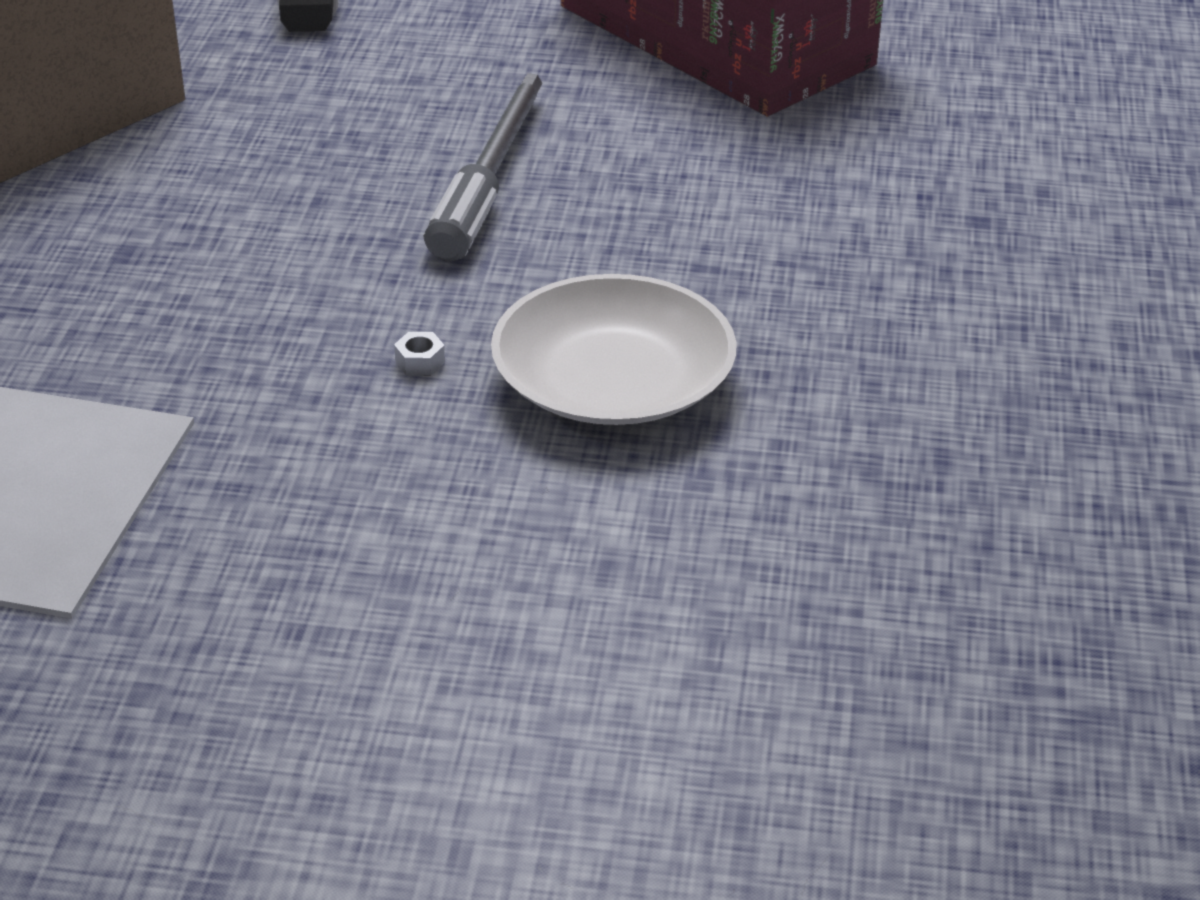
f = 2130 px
For my depth test, please say which of the surface at (x=788, y=61) and the nut @ (x=419, y=353) is the farther object. Answer in a sentence.

Of the surface at (x=788, y=61) and the nut @ (x=419, y=353), the one farther from the camera is the surface at (x=788, y=61).

Need depth of the screwdriver @ (x=477, y=182) from the camera. Answer in a sentence.

The distance from the camera to the screwdriver @ (x=477, y=182) is 857 millimetres.

Tell which is farther away: the surface at (x=497, y=179) or the surface at (x=5, y=530). Answer in a sentence.

Between the surface at (x=5, y=530) and the surface at (x=497, y=179), the one that lies farther from the camera is the surface at (x=497, y=179).

i need the depth for the bowl @ (x=613, y=348)
Answer in a sentence.

In camera coordinates, the bowl @ (x=613, y=348) has a depth of 795 millimetres.

